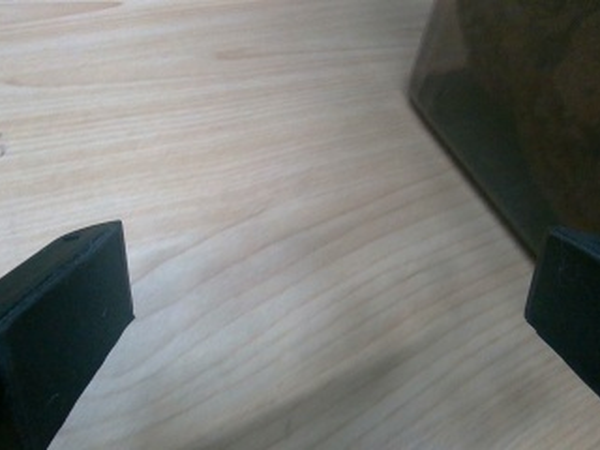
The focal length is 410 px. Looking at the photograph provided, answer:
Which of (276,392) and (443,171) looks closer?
(276,392)

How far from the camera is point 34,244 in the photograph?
0.13 m

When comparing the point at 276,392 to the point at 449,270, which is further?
the point at 449,270

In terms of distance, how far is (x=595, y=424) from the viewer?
128 mm

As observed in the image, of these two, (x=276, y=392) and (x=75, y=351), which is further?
(x=276, y=392)

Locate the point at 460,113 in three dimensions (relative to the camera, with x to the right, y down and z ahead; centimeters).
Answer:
(6.8, -4.7, 17.3)

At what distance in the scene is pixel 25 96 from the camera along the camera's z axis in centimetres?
16.5

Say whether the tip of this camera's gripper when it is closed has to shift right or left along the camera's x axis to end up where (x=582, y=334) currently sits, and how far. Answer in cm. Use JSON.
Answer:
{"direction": "right", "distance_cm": 4.6}

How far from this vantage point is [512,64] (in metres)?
0.14

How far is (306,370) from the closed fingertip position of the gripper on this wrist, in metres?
0.04

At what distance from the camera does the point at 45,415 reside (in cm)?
6.3

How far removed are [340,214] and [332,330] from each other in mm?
46

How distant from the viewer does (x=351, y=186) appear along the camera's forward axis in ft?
0.54

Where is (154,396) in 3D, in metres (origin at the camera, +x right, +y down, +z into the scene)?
(-0.041, 0.049, 0.115)

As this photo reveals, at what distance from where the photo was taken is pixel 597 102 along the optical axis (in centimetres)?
12.3

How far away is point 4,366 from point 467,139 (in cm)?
17.2

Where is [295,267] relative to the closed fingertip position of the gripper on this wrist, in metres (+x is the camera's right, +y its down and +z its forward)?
(-0.009, 0.007, 0.028)

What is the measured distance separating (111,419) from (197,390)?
0.079 ft

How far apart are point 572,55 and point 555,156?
1.26 inches

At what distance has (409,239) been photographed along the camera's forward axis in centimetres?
15.6

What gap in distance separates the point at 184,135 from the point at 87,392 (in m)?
0.10

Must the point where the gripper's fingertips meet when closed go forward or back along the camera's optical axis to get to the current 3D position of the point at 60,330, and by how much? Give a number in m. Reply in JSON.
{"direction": "back", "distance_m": 0.048}

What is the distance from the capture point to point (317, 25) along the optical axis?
226 millimetres

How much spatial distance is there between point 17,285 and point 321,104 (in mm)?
154

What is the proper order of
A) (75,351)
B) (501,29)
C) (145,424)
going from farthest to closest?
(501,29), (145,424), (75,351)

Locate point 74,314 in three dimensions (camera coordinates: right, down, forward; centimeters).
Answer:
(-3.9, 1.5, 7.0)

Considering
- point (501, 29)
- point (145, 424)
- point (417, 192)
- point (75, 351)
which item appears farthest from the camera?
point (417, 192)
